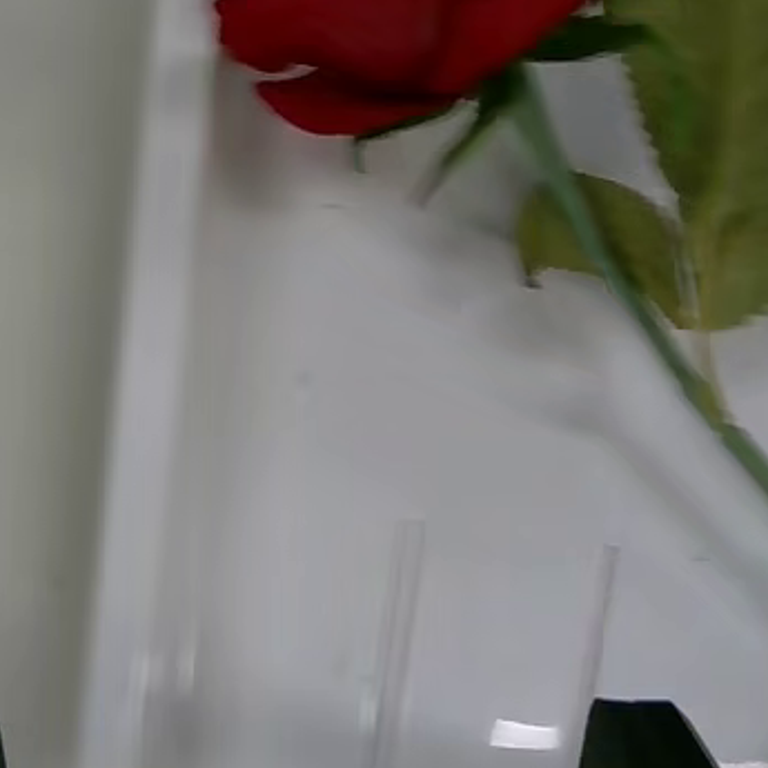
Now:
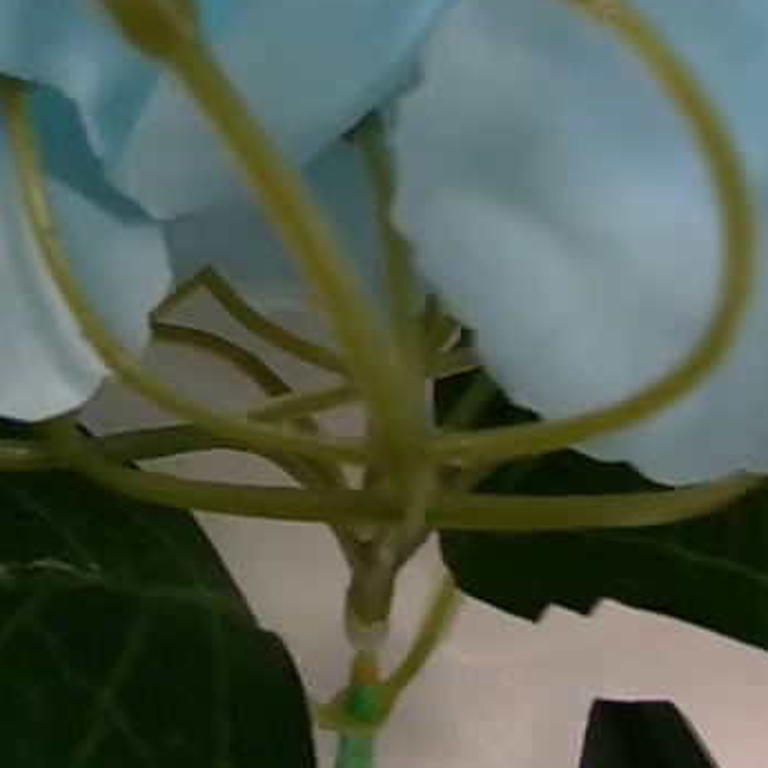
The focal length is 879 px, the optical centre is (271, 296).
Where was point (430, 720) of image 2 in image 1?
out of view
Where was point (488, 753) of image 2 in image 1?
out of view
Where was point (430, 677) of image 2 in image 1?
out of view
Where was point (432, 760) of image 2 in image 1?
out of view
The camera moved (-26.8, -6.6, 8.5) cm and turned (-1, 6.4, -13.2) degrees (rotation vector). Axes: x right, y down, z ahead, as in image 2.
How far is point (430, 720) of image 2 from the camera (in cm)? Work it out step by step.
In image 1: out of view, so can't triangulate
Estimated depth ≈ 12.5 cm
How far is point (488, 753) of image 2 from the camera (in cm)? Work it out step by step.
In image 1: out of view, so can't triangulate
Estimated depth ≈ 12.6 cm
